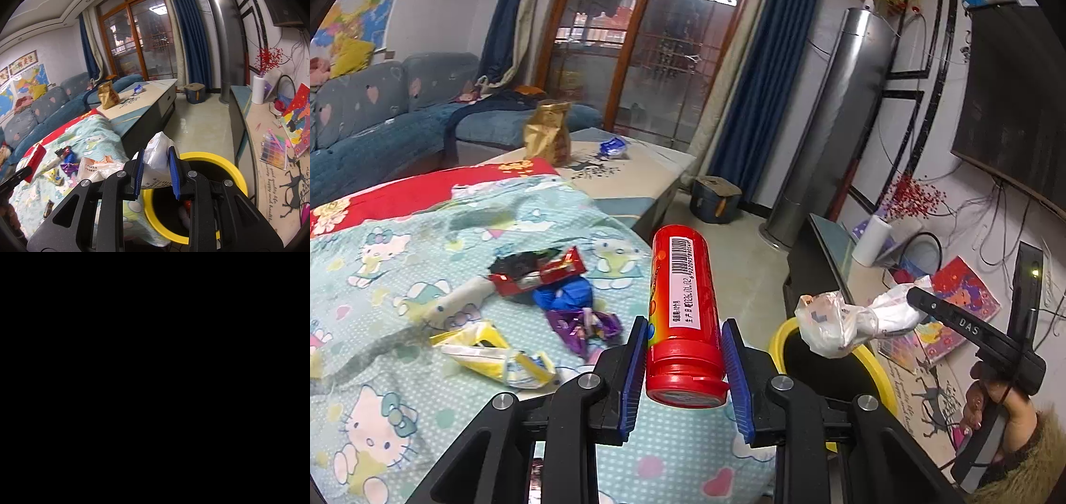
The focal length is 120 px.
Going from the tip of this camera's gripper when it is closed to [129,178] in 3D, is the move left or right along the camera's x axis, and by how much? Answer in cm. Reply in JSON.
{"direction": "left", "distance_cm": 1.9}

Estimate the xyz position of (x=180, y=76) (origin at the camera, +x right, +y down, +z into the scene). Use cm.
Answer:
(43.4, -78.8, 185.6)

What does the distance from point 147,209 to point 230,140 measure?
1.066m

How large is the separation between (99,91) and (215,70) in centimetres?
175.6

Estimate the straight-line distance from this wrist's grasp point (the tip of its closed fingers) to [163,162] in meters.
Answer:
0.025

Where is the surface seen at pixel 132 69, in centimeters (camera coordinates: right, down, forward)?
(-51.3, -124.3, 255.6)

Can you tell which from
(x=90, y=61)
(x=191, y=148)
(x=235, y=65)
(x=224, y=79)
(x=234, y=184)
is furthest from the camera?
(x=90, y=61)

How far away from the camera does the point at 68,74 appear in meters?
2.441

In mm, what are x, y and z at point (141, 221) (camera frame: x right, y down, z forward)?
(-29, 209, 191)

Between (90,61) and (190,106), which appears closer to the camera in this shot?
(190,106)

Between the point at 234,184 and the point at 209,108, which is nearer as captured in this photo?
the point at 234,184

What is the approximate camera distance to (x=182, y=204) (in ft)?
1.254

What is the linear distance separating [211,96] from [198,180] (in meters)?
1.998

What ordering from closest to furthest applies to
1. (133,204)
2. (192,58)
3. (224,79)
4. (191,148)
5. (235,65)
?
1. (133,204)
2. (191,148)
3. (235,65)
4. (224,79)
5. (192,58)

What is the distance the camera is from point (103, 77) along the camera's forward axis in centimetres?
252.9

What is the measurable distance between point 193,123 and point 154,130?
499 mm

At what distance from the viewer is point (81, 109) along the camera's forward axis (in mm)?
1968

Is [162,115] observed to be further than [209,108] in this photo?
No

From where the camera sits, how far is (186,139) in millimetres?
1150

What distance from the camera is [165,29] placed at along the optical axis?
1771mm

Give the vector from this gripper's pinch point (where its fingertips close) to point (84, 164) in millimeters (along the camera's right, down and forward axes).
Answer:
(-112, 27, 26)

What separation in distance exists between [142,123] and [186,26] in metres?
1.623

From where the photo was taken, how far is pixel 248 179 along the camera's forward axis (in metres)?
0.367

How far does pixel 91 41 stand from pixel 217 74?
2.781 metres

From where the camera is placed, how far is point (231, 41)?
3.260 ft

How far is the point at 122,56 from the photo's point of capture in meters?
2.434

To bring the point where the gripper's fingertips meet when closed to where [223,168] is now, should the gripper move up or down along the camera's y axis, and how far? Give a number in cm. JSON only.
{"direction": "down", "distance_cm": 9.6}
